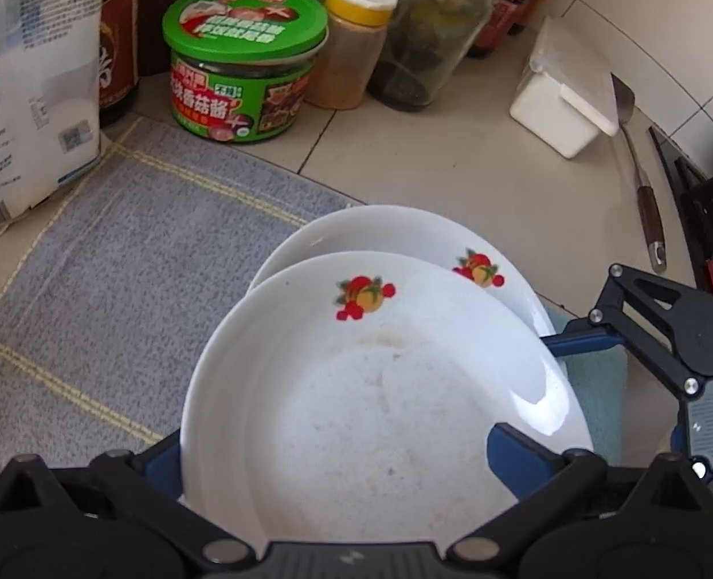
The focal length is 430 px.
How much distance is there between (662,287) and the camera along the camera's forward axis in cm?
17.4

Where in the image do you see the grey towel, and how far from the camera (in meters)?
[86, 283], 0.196 meters

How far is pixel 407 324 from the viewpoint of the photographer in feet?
0.61

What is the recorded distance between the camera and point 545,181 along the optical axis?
36.9 cm

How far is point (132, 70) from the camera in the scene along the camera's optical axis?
0.754 ft

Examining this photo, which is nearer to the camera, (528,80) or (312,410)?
(312,410)

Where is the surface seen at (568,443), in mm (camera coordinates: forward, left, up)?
(170, -97, -69)

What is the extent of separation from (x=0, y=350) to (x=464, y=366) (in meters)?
0.23

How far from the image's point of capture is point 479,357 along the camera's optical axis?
0.19m

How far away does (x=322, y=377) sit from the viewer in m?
0.16

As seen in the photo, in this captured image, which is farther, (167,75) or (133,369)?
(167,75)

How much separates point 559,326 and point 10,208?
36.4cm

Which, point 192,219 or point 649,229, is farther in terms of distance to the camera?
point 649,229

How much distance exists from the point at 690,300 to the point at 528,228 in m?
0.17

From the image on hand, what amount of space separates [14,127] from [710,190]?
2.606ft

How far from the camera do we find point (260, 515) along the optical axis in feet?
0.43

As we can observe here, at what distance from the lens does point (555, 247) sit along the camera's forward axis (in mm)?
329

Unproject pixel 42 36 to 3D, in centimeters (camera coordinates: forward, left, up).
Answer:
(14.0, 15.1, 12.9)
